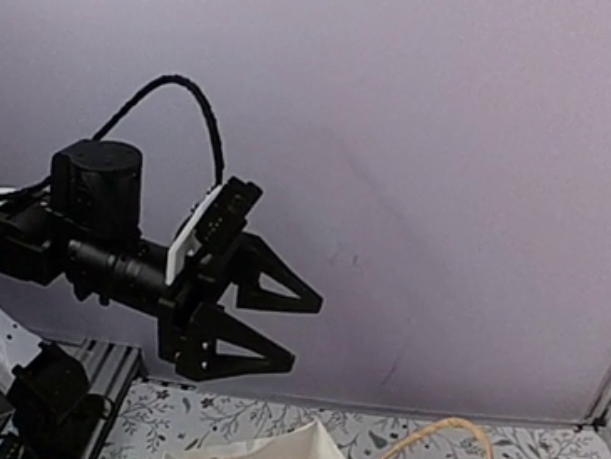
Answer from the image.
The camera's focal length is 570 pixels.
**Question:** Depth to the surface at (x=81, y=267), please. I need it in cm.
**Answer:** 43.6 cm

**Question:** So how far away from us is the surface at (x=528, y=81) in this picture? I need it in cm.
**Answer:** 60.6 cm

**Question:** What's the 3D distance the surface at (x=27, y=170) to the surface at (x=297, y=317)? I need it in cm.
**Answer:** 42.0 cm

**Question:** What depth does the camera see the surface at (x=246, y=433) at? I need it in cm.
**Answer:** 70.3 cm

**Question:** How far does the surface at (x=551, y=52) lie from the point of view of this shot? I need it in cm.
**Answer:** 58.8 cm

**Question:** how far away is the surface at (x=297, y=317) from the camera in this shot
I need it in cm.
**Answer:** 77.5 cm

